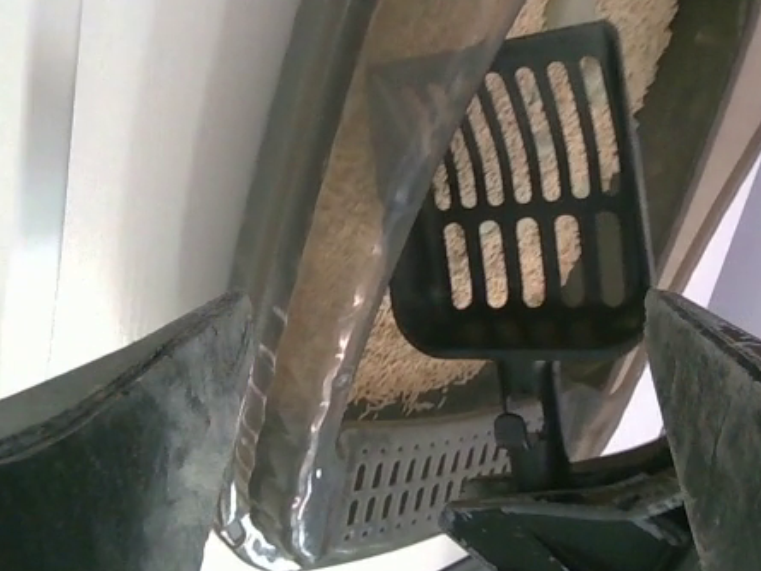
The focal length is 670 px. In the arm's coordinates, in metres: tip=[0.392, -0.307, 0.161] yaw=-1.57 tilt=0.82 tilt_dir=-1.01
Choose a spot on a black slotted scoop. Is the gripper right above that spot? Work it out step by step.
Black slotted scoop: at (513, 248)
Going straight down, the gripper lands at: (187, 145)
Error right in the picture ~ 0.074 m
Error up in the picture ~ -0.033 m
Picture right, in the arm's axes = (cos(yaw), sin(yaw)) = (cos(-1.57), sin(-1.57)) = (0.001, -1.000)
Picture up, in the arm's axes = (-sin(yaw), cos(yaw)) = (1.000, 0.001)
Move = error right * picture right + error up * picture up = 0.074 * (0.001, -1.000) + (-0.033) * (1.000, 0.001) = (-0.033, -0.074) m
Target = tip + move = (0.392, -0.307) + (-0.033, -0.074) = (0.359, -0.381) m
Length of the move = sqrt((-0.033)**2 + (-0.074)**2) = 0.081 m
Lined up (within 0.02 m)? 0.081 >= 0.02, so no
